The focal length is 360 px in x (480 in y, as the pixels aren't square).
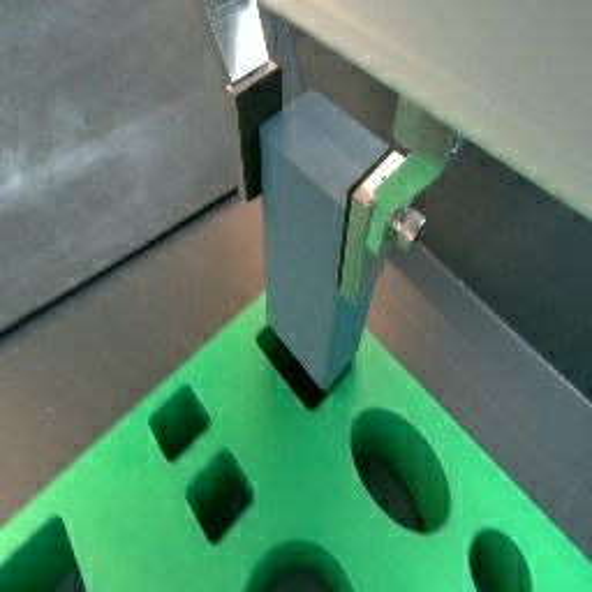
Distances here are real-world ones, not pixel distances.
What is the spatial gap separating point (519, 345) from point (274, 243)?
21.7 centimetres

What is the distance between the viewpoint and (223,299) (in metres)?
0.300

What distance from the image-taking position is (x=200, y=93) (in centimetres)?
35.1

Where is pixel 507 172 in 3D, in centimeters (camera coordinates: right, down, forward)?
(15.8, -6.7, 25.9)

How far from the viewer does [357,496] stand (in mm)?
176

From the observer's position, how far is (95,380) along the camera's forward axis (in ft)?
0.872

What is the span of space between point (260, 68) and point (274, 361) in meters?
0.156

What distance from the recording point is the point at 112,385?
0.264 meters

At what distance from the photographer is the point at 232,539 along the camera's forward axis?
0.167 metres

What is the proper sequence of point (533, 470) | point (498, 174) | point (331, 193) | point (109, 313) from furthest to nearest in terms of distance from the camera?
point (109, 313) → point (498, 174) → point (533, 470) → point (331, 193)

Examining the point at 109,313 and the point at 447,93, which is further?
the point at 109,313

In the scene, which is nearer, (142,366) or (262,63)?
(262,63)

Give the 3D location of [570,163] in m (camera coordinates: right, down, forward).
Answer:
(0.049, -0.017, 0.062)

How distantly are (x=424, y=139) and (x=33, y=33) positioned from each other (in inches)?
13.69

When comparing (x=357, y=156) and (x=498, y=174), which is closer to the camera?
(x=357, y=156)

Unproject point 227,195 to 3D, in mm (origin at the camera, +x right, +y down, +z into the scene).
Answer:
(-62, -76, 362)

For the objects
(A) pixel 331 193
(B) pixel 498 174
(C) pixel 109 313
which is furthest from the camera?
(C) pixel 109 313

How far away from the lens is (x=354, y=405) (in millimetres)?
199

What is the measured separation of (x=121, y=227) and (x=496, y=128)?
31.3 cm

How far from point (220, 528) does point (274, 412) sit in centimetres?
6.5

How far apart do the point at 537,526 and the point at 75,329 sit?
319mm

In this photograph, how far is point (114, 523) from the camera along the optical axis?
17.2 cm

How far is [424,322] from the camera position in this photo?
285mm
